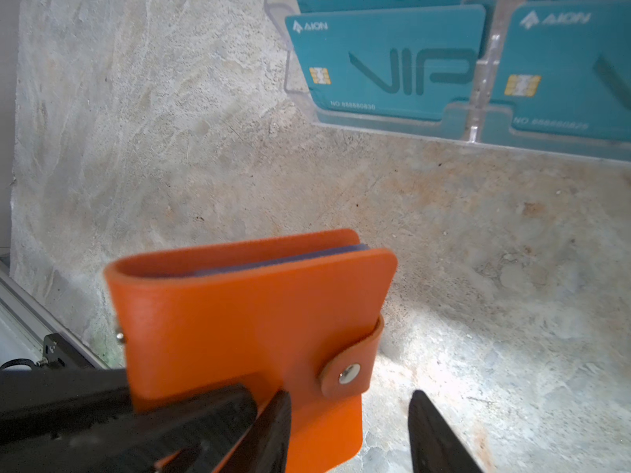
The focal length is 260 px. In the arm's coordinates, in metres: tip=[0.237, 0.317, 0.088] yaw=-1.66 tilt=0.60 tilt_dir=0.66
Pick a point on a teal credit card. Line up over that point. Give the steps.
Teal credit card: at (388, 63)
Going straight down, the gripper lands at: (354, 390)
Gap right in the image ≈ 0.006 m
Gap up in the image ≈ 0.130 m
Image right, in the arm's axes = (cos(yaw), sin(yaw)) = (cos(-1.66), sin(-1.66)) = (-0.089, -0.996)
Image up, in the arm's axes = (-sin(yaw), cos(yaw)) = (0.996, -0.089)
Move = gap right × image right + gap up × image up = 0.006 × (-0.089, -0.996) + 0.130 × (0.996, -0.089) = (0.129, -0.018) m
Goal = tip + move = (0.237, 0.317) + (0.129, -0.018) = (0.366, 0.299) m
Length of the move = √(0.129² + (-0.018)²) = 0.130 m
Lined up to begin with (within 0.02 m)? 0.130 ≥ 0.02, so no
